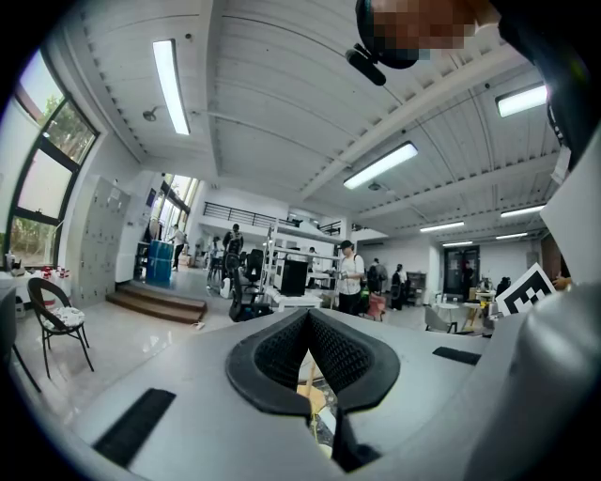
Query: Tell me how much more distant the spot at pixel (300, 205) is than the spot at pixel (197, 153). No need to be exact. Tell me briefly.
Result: 1.3 metres, approximately.
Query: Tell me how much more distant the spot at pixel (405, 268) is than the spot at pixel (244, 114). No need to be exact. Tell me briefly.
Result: 3.3 metres, approximately.
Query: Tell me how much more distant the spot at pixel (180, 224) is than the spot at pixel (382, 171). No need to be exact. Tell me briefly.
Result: 2.9 metres, approximately.
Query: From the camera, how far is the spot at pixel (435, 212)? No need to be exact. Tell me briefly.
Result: Maybe 2.9 metres.
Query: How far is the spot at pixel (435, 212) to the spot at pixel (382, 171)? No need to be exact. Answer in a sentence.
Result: It's about 2.8 metres.
